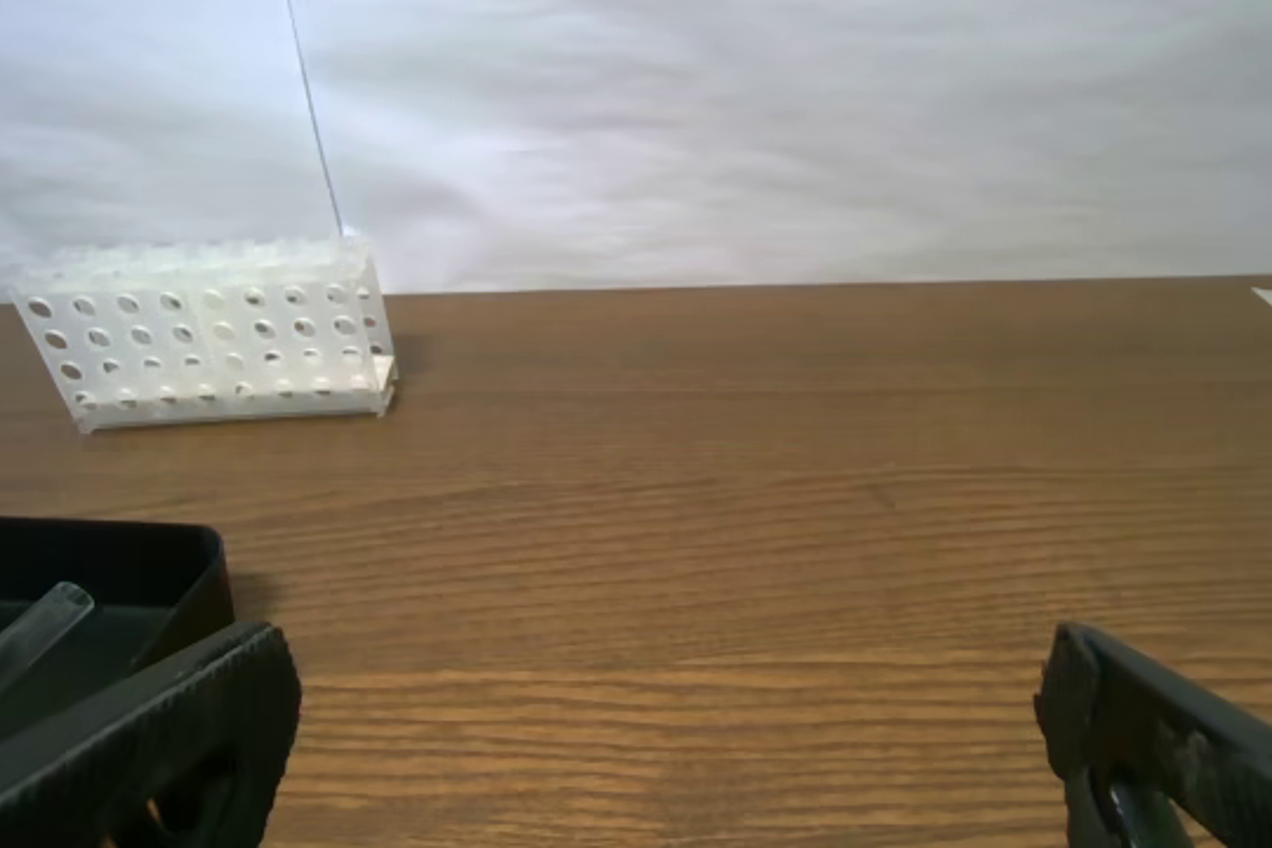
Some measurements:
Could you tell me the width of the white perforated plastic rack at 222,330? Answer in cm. 10.2 cm
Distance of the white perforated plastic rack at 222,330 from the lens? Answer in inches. 16.8 in
